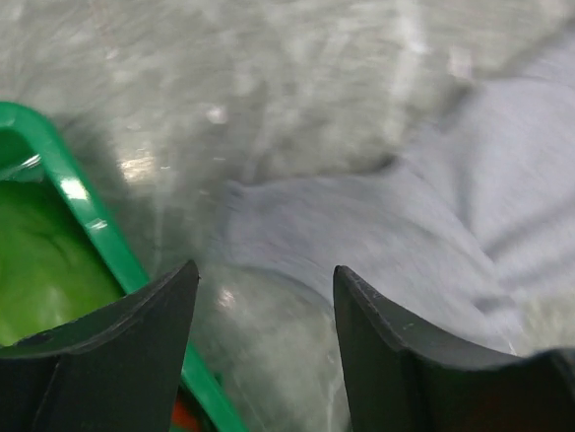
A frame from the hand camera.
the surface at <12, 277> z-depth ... 0.158 m
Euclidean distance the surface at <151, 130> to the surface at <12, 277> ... 0.109 m
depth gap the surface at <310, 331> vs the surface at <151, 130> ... 0.045 m
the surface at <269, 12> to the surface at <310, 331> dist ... 0.212 m
